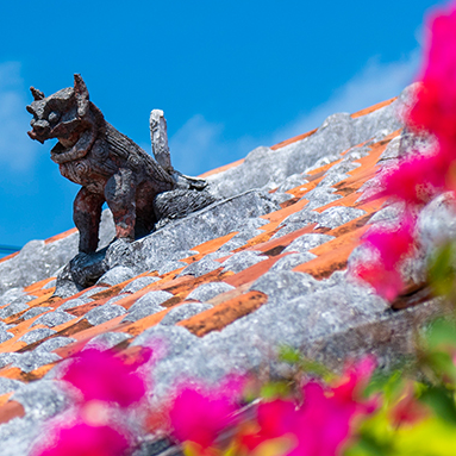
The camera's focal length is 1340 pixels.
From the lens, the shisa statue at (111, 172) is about 9 feet away.
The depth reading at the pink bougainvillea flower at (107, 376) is 3 feet.
